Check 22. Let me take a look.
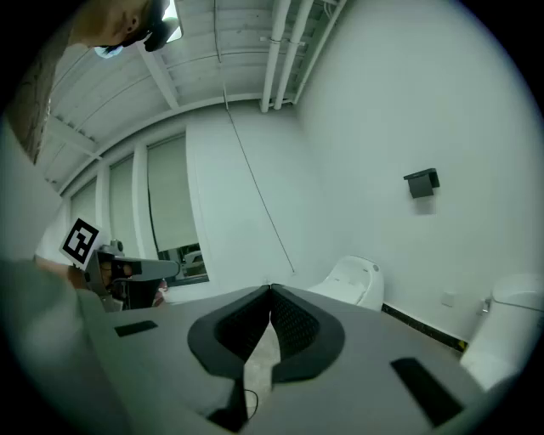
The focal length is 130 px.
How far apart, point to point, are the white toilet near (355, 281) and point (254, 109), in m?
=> 2.33
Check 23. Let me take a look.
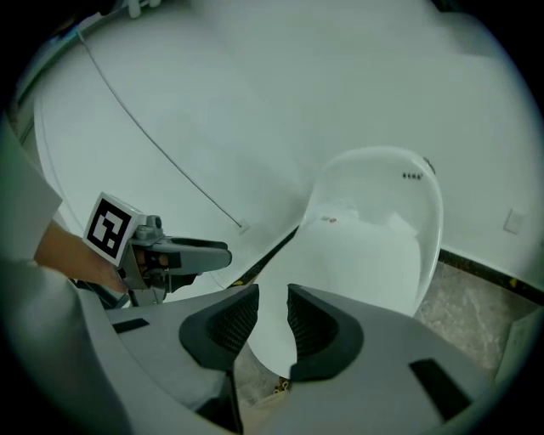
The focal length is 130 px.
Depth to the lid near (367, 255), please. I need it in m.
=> 0.25
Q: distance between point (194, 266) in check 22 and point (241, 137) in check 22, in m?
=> 1.80
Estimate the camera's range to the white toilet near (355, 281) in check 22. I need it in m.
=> 0.79
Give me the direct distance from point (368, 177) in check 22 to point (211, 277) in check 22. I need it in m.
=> 1.84
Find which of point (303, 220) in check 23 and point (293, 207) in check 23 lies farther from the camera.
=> point (293, 207) in check 23
